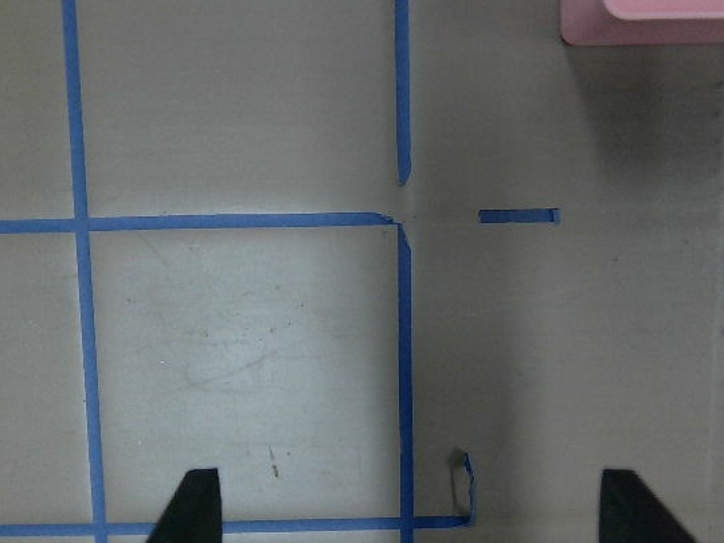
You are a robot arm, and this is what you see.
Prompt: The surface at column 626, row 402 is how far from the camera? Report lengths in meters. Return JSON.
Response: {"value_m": 0.483}

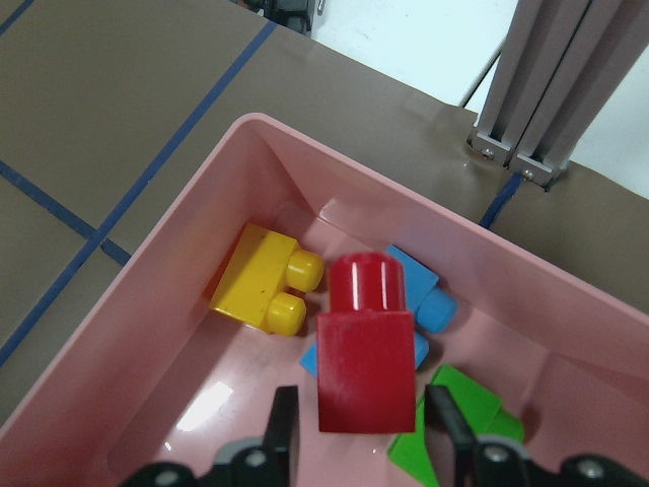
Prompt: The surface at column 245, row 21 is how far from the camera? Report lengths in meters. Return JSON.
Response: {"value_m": 0.423}

